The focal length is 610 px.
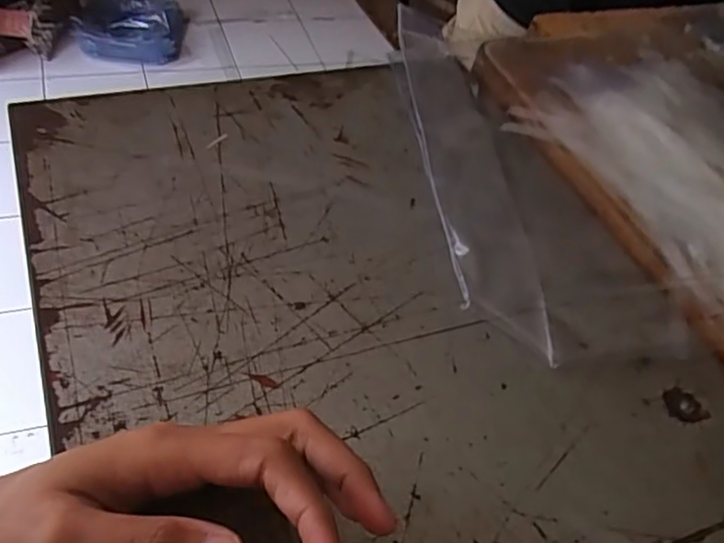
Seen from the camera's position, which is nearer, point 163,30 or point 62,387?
point 62,387

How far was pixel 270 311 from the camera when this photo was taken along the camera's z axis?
1.077 feet

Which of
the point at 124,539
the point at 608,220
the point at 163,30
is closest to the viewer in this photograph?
the point at 124,539

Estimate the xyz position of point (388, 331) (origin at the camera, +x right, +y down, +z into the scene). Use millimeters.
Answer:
(13, 33, 332)

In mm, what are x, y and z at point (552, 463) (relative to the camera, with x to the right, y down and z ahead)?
(90, 93, 296)

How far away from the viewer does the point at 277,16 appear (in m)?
2.23

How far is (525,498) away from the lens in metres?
0.28

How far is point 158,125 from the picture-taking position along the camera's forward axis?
16.47 inches

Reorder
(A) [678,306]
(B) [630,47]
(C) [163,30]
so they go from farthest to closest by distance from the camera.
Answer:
(C) [163,30] > (B) [630,47] > (A) [678,306]

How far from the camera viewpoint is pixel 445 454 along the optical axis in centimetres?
28.9

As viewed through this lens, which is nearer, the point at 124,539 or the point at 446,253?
the point at 124,539

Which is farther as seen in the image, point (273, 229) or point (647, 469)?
point (273, 229)

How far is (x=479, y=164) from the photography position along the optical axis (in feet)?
1.39

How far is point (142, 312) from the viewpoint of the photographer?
313 mm

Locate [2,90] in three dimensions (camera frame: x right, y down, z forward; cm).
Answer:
(-100.5, -50.1, 167.1)

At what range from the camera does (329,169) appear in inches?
16.46

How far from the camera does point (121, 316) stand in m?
0.31

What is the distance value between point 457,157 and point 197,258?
0.20 metres

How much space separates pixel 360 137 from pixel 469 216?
10.8cm

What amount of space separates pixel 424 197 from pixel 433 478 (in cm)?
19.5

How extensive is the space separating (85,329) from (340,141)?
22.4cm

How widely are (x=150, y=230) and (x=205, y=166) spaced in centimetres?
6.7

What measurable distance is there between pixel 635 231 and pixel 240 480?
0.31 meters
